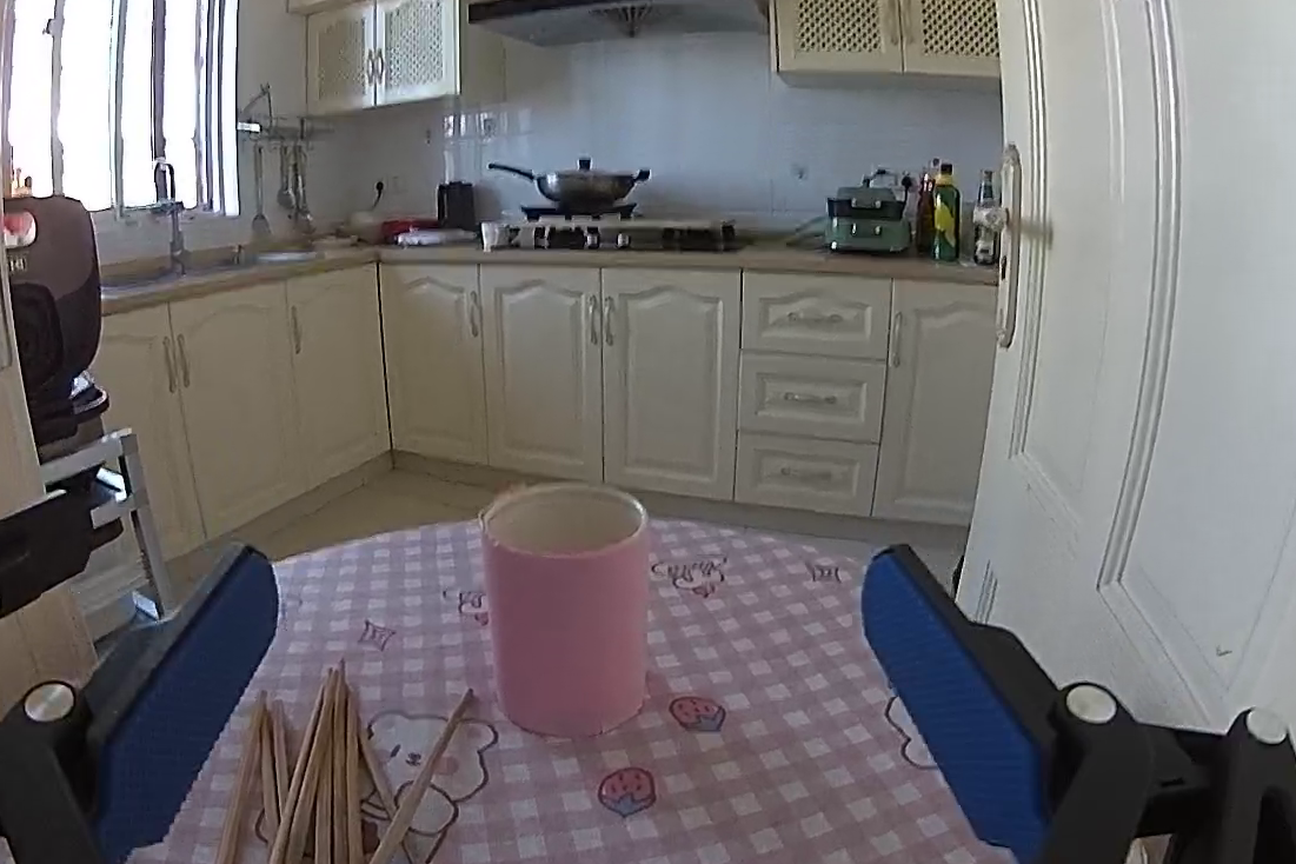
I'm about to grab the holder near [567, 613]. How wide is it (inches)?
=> About 2.8 in.
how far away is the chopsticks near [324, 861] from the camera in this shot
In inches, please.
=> About 8.8 in.
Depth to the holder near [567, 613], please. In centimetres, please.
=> About 29.6 cm.
